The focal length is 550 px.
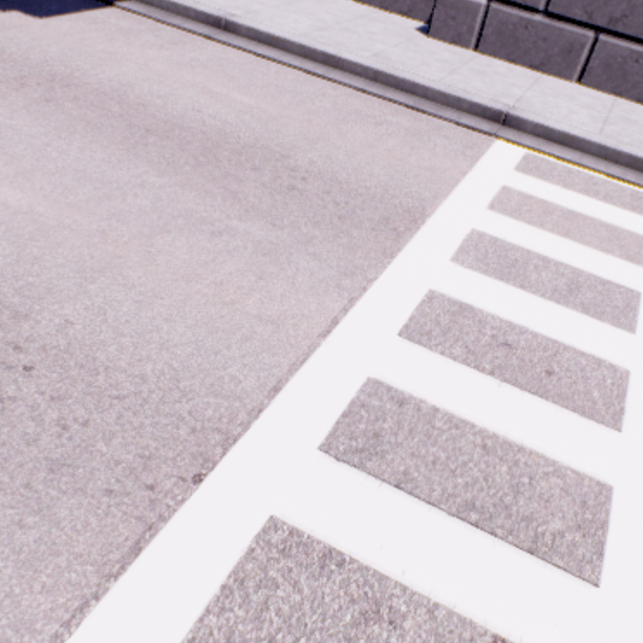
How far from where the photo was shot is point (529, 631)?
8.96 ft

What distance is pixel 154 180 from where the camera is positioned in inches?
236

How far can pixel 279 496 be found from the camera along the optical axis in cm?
322

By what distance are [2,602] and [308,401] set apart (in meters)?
2.06

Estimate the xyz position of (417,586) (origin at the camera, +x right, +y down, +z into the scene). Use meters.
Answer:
(0.53, 1.47, 2.87)

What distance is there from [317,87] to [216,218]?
4328 mm

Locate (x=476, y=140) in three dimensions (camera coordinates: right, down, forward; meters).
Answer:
(2.26, -2.55, 8.24)

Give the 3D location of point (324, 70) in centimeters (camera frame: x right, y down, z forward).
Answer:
(8, -394, 942)

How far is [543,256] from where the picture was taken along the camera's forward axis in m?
5.91

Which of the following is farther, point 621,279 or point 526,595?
point 621,279

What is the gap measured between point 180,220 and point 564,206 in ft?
15.2

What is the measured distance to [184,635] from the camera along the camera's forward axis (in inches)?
100

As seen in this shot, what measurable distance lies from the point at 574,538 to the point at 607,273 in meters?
3.51

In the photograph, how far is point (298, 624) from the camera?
2642mm

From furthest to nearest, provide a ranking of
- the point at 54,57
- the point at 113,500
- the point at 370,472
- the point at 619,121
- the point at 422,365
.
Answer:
the point at 619,121 → the point at 54,57 → the point at 422,365 → the point at 370,472 → the point at 113,500

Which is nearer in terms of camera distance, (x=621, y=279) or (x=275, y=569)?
(x=275, y=569)

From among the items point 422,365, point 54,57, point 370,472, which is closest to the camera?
point 370,472

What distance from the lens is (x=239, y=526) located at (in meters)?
3.04

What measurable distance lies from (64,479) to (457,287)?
11.9ft

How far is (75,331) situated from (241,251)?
1.66 m

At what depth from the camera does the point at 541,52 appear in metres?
10.5

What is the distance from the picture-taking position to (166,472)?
326 cm

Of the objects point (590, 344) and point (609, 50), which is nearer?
point (590, 344)
